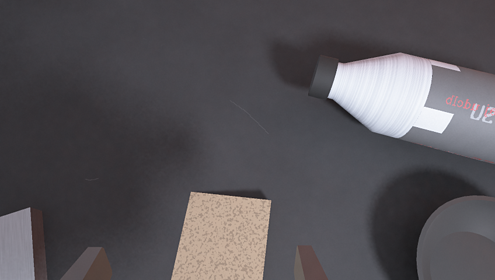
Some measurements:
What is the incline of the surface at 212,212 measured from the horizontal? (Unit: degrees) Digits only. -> 9
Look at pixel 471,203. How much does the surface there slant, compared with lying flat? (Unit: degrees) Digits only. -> 61
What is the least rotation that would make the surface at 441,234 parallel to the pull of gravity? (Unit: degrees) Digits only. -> 46
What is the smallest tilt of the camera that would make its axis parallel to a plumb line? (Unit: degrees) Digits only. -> 24
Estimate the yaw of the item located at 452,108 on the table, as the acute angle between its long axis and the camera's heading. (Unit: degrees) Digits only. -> 75
